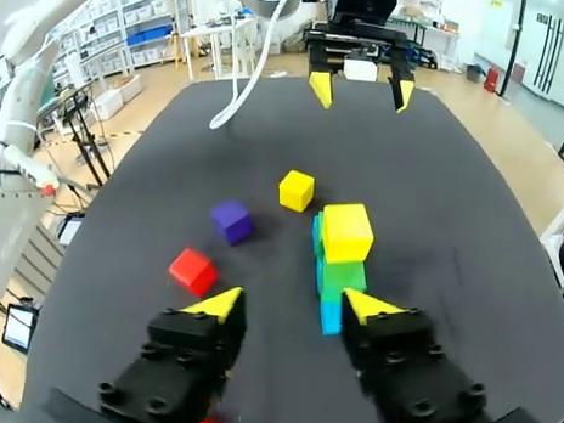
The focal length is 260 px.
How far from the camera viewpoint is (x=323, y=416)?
15.3 cm

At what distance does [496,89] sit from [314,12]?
10.945 feet

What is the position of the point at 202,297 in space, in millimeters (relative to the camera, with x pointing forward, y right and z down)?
(230, -77, 82)

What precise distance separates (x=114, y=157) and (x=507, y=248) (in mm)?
2309

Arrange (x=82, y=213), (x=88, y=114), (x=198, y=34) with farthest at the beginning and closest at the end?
(x=88, y=114) > (x=198, y=34) > (x=82, y=213)

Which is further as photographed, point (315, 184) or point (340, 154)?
point (340, 154)

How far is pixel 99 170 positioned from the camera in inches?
59.65

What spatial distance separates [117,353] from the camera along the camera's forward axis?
0.18m

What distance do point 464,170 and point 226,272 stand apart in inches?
15.21

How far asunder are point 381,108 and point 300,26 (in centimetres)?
378.9

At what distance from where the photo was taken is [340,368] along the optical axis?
0.18 meters

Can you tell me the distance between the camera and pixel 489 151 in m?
1.67

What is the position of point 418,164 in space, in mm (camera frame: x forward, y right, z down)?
(350, 208, -71)

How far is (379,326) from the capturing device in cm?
7.4

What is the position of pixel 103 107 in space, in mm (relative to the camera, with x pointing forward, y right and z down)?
(2182, -2010, -1109)

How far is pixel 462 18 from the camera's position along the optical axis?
8.801ft

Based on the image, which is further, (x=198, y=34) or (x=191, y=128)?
(x=198, y=34)

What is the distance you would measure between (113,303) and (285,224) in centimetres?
21.3

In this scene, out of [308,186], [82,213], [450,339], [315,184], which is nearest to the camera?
[450,339]

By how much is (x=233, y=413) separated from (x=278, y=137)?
37.4 cm

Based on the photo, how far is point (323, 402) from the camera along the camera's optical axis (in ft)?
0.53

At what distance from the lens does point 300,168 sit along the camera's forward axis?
35.1 centimetres

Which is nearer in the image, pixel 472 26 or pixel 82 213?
pixel 82 213
